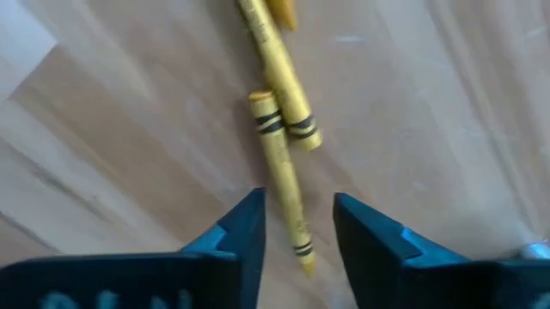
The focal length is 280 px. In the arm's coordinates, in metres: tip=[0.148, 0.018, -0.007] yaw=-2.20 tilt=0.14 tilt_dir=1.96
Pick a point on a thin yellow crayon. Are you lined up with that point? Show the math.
Thin yellow crayon: at (283, 182)
Where the gripper would land: (305, 188)
Offset right in the image ≈ -0.010 m
Offset up in the image ≈ 0.007 m
Image right, in the arm's axes = (cos(yaw), sin(yaw)) = (cos(-2.20), sin(-2.20)) = (-0.589, -0.808)
Image up, in the arm's axes = (-sin(yaw), cos(yaw)) = (0.808, -0.589)
Move = offset right × image right + offset up × image up = -0.010 × (-0.589, -0.808) + 0.007 × (0.808, -0.589) = (0.012, 0.004) m
New position = tip + move = (0.148, 0.018) + (0.012, 0.004) = (0.160, 0.022) m
Distance to move = √(0.012² + 0.004²) = 0.013 m
Lined up (within 0.02 m)? 0.013 < 0.02, so yes
